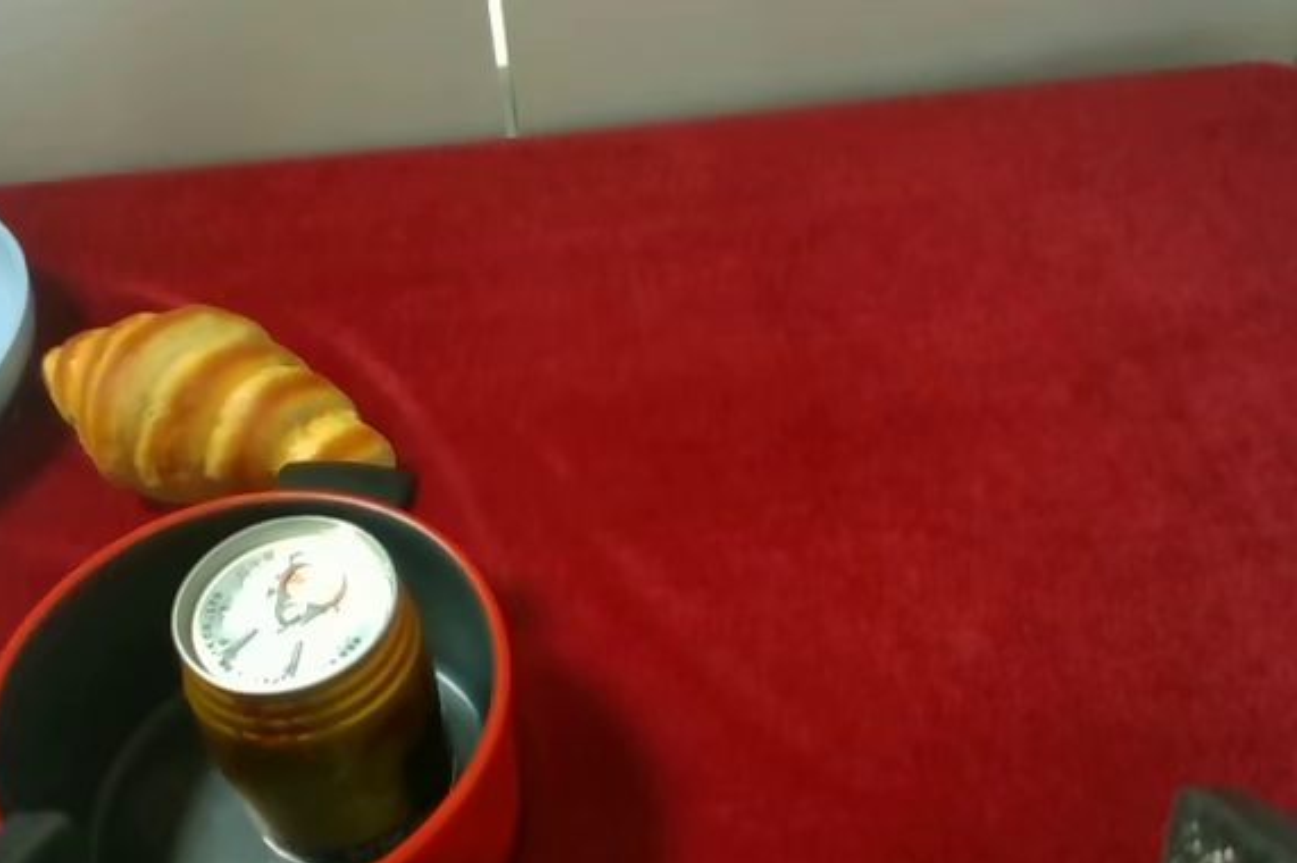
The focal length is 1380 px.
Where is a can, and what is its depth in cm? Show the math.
Position in the image: (310, 686)
Opposite edges: (205, 739), (425, 647)
Size in pixels = √((425 − 205)² + (739 − 647)²) = 238 px
True size ≈ 6.4 cm
Depth = focal length × true size ÷ size in pixels = 1380 × 6.4 ÷ 238 = 37.1 cm
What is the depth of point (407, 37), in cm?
67.1
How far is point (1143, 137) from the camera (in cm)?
63.0
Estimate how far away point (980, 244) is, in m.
0.589
